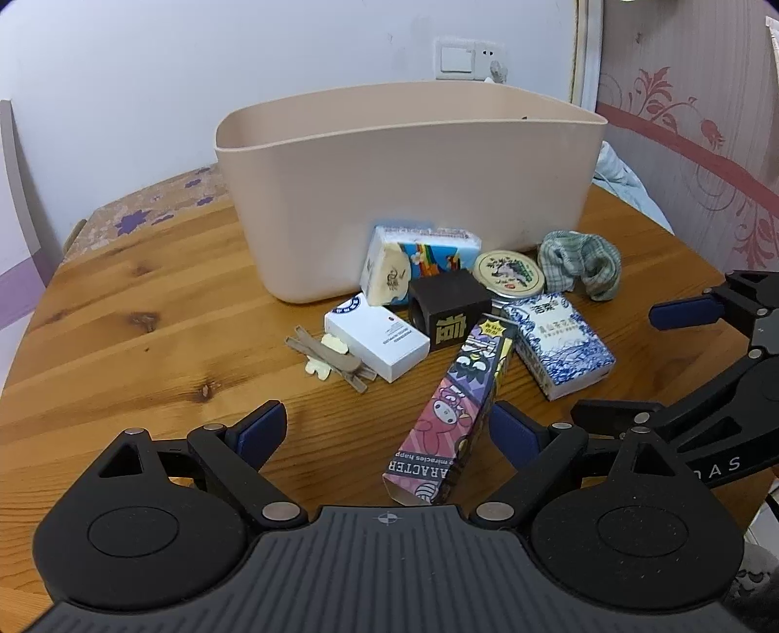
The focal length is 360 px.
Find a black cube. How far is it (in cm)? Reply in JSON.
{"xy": [447, 304], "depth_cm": 20.2}
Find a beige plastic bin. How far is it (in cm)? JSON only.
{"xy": [496, 161], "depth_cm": 20.3}
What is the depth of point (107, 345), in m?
0.23
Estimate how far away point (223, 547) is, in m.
0.05
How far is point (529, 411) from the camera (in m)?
0.18
